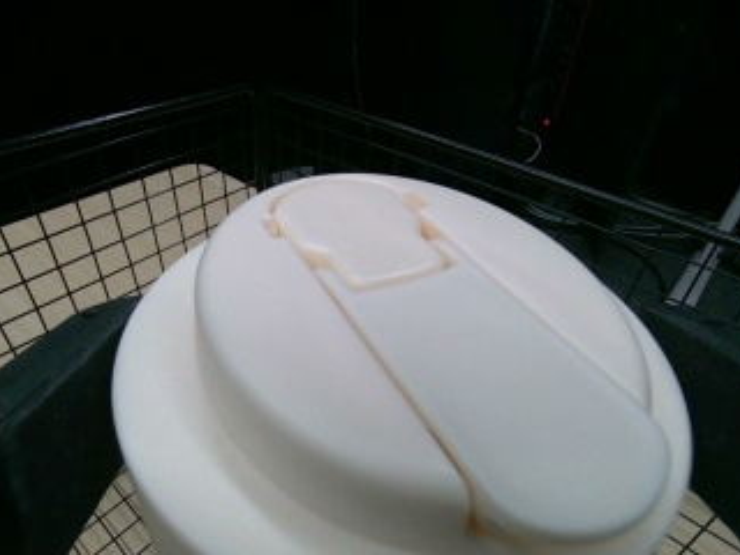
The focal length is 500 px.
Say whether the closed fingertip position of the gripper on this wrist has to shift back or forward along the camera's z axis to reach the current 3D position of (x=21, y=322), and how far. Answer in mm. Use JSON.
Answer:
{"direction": "forward", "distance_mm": 204}

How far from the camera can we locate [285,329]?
0.065m

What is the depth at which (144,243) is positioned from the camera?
399 mm

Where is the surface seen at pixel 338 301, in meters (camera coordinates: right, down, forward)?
(-0.004, 0.003, 0.070)

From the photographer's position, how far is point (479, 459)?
0.055 meters

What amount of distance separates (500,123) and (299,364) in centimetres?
147.8

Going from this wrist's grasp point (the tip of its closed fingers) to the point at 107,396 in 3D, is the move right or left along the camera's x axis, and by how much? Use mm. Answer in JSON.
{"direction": "left", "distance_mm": 41}

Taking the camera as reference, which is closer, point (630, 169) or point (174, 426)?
point (174, 426)

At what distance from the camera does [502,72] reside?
1.346 m

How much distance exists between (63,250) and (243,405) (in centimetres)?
39.9

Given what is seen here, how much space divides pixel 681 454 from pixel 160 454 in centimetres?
6.5

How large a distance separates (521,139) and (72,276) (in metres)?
1.590

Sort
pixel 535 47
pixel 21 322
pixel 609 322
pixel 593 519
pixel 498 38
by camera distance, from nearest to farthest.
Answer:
pixel 593 519, pixel 609 322, pixel 21 322, pixel 498 38, pixel 535 47

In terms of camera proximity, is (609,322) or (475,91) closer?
(609,322)

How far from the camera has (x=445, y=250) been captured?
0.082m

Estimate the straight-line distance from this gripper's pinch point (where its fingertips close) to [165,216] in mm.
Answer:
377

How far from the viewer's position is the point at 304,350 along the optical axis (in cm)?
6.3

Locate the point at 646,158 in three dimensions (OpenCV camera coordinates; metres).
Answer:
(0.707, -0.306, 1.334)

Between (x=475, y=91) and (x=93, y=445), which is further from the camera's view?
(x=475, y=91)

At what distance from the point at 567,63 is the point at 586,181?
0.409 metres

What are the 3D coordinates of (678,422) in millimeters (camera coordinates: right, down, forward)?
(41, 19, 70)

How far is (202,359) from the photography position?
0.065 meters

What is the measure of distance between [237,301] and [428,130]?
60.39 inches

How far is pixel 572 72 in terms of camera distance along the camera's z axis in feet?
5.344

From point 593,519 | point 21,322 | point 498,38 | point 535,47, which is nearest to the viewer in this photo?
point 593,519

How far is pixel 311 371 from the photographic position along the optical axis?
2.37 inches

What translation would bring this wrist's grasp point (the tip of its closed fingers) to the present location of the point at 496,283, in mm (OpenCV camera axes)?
(18, -6, -34)
